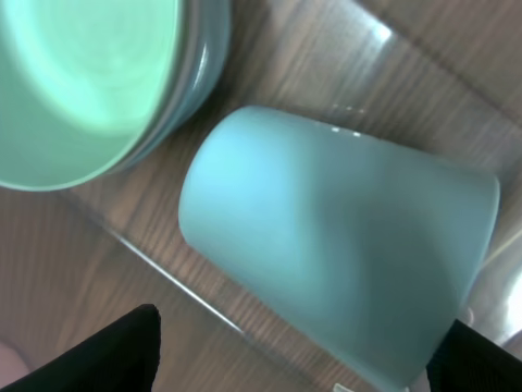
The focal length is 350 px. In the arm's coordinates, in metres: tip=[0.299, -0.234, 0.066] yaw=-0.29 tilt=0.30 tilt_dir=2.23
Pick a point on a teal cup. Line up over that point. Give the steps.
Teal cup: pixel (338, 240)
Spot straight below the gripper: (294, 313)
Error right in the picture ≈ 0.011 m
Error up in the picture ≈ 0.022 m
Picture right, in the arm's axes = (cos(yaw), sin(yaw)) = (cos(-0.29), sin(-0.29)) = (0.958, -0.286)
Picture up, in the arm's axes = (-sin(yaw), cos(yaw)) = (0.286, 0.958)
Move = error right × picture right + error up × picture up = 0.011 × (0.958, -0.286) + 0.022 × (0.286, 0.958) = (0.017, 0.018) m
Goal = tip + move = (0.299, -0.234) + (0.017, 0.018) = (0.316, -0.216) m
Distance to move = √(0.017² + 0.018²) = 0.025 m
Lined up before moving (within 0.02 m)? 0.025 ≥ 0.02, so no
